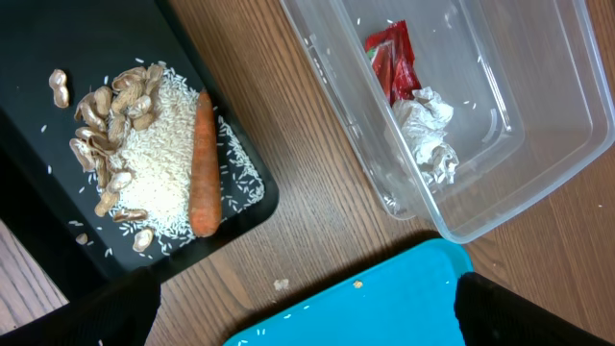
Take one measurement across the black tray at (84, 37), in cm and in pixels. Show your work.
True size ≈ 18.3 cm
Opposite edges: (7, 187), (205, 68)
Size in pixels = sqrt((205 - 7)^2 + (187 - 68)^2) = 231 px
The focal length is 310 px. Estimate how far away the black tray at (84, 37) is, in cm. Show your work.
Depth = focal length * true size / size in pixels = 310 * 18.3 / 231 = 24.6 cm
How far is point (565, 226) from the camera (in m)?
0.400
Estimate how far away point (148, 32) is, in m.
0.262
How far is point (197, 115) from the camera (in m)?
0.270
